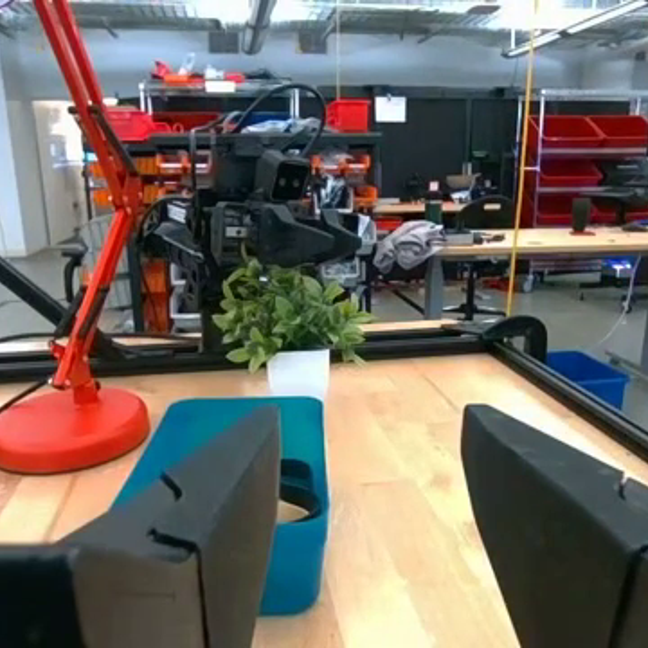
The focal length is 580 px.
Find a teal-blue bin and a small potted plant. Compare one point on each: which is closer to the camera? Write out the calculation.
Teal-blue bin: at (198, 416), depth ≈ 49.5 cm
Small potted plant: at (287, 317), depth ≈ 58.3 cm
Compare the depths: 49.5 < 58.3
Closer to the camera: teal-blue bin
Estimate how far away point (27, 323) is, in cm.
396.9
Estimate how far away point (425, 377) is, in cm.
72.8
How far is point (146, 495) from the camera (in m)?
0.070
